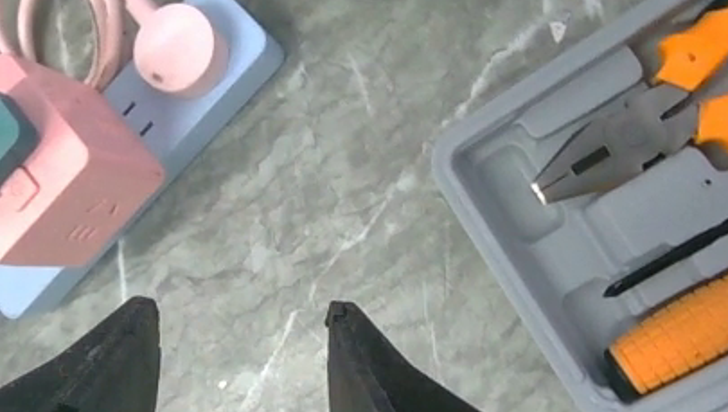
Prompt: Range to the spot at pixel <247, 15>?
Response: The depth is 12.6 in.

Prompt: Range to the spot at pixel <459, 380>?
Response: The depth is 12.3 in.

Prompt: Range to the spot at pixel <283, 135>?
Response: The depth is 13.4 in.

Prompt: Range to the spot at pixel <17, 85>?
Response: The depth is 10.8 in.

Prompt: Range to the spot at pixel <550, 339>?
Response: The depth is 11.2 in.

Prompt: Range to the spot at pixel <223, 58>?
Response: The depth is 12.4 in.

